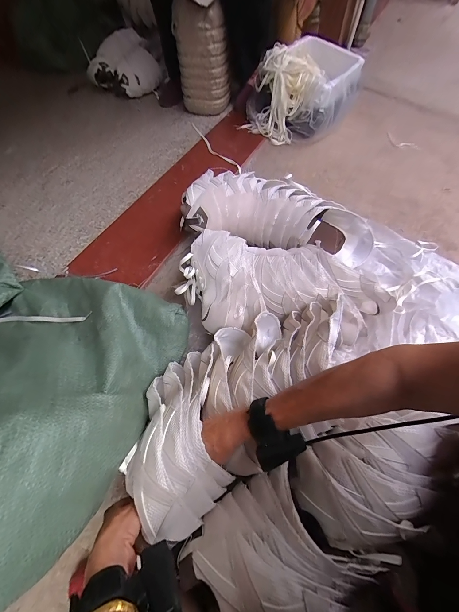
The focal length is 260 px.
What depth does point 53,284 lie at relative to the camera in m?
0.59

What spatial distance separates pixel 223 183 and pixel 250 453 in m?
0.56

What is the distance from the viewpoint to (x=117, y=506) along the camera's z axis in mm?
364

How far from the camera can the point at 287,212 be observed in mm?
603

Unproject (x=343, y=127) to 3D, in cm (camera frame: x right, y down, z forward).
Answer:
(44.0, -69.1, 100.0)

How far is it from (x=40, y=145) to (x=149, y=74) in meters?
0.53

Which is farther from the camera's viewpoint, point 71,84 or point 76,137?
point 71,84

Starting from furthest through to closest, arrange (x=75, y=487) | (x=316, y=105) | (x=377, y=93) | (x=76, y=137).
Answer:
(x=377, y=93)
(x=76, y=137)
(x=316, y=105)
(x=75, y=487)

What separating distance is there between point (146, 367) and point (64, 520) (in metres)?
0.25

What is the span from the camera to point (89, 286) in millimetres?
542

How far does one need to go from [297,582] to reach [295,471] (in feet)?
0.40

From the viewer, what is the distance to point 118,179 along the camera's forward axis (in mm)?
826

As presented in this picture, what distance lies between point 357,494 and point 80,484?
356 mm

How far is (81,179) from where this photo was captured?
83.0 centimetres

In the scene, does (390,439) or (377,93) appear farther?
(377,93)

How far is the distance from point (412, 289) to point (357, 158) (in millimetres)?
742

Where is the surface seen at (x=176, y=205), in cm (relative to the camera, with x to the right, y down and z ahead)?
(-14.5, -27.5, 70.9)

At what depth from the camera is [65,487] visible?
0.28 metres

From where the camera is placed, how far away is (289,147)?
0.93m

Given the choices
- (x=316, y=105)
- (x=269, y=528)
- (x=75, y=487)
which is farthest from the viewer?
(x=316, y=105)

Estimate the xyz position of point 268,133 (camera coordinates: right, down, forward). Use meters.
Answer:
(0.142, -0.624, 0.937)

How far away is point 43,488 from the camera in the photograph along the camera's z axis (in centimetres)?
27.0

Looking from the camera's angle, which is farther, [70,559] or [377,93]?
[377,93]
